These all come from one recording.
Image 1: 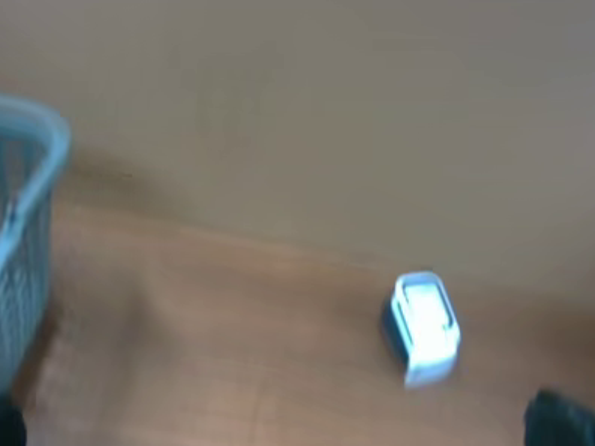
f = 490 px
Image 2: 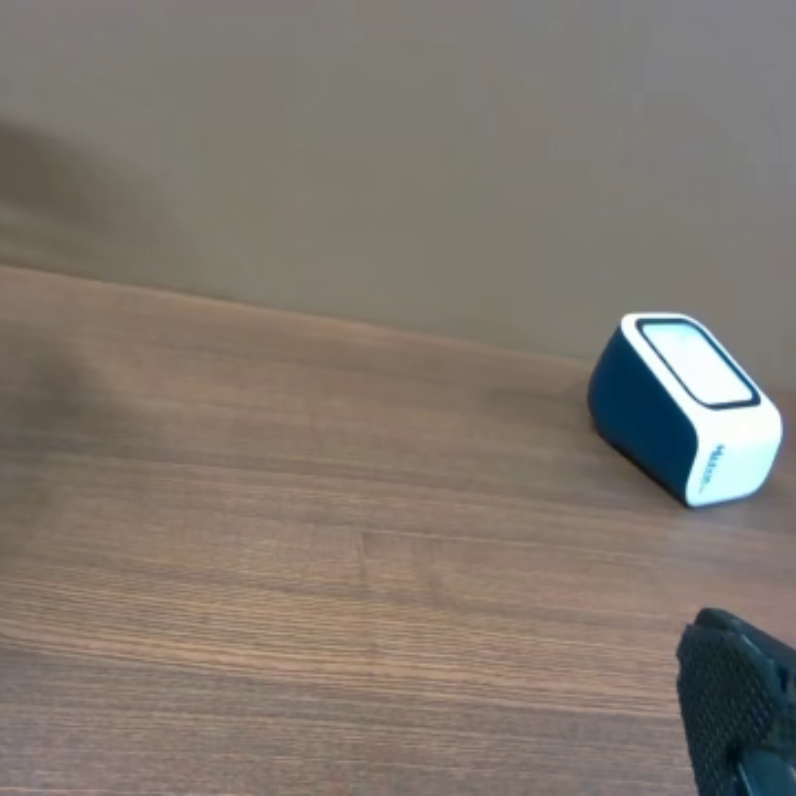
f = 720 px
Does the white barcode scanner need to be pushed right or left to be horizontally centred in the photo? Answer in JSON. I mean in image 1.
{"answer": "left"}

